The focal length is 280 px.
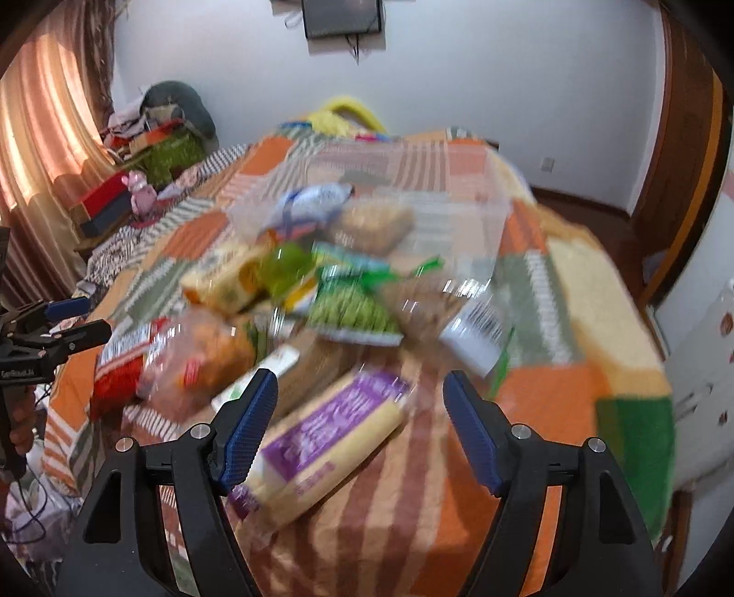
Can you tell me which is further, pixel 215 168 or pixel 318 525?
pixel 215 168

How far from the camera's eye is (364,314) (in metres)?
0.15

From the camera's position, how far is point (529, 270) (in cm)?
20.5

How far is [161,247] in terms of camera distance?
0.41m

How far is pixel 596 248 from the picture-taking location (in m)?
0.25

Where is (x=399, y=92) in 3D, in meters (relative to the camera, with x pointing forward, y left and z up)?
(1.152, -0.208, 1.095)

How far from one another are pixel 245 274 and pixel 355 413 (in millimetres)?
141

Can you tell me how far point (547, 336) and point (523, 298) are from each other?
3.8cm

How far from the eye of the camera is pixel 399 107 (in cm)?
122.1

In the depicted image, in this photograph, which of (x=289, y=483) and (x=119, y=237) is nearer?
(x=289, y=483)

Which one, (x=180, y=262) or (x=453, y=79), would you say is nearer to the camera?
(x=180, y=262)

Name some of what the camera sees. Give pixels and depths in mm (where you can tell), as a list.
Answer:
- clear plastic box (459,221)
- tan snack bag (372,225)
- orange snack bag (207,354): 151 mm

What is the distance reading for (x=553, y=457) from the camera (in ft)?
0.20

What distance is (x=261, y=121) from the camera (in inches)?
52.95

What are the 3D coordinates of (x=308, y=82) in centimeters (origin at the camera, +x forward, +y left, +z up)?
(115.6, 26.8, 118.2)

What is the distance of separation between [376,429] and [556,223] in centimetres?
30.7

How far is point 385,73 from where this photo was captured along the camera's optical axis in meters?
1.08

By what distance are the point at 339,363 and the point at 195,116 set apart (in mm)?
1817
